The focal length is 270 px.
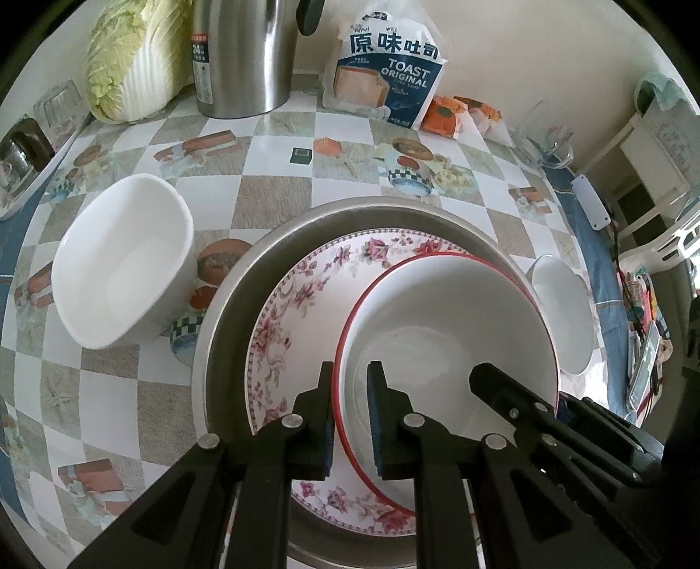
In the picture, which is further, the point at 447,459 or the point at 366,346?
the point at 366,346

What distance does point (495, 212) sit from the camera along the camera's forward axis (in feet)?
0.904

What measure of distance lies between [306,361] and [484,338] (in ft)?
0.338

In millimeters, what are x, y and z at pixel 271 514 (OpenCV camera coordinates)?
(-18, 48, 44)

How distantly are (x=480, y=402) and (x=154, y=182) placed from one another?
24.9 cm

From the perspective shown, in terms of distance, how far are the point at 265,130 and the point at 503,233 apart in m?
0.293

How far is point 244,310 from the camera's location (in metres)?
0.126

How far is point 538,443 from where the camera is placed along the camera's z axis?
0.069 metres

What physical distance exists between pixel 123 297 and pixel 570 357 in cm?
40.2

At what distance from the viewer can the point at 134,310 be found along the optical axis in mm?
158

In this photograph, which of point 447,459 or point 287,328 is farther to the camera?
point 287,328

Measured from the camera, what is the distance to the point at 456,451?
0.222ft

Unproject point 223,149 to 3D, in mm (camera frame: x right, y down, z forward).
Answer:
(-129, -156, 222)

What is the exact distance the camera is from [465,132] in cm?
29.4

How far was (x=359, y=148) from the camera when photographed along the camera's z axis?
25.7 cm

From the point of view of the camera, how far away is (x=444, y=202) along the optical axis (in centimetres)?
25.8

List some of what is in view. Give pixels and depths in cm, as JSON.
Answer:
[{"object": "white bowl", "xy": [122, 262], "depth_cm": 16.5}, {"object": "red-rimmed bowl", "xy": [446, 332], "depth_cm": 14.7}, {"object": "big metal basin", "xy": [227, 315], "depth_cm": 12.3}]

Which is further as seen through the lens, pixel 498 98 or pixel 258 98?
pixel 498 98
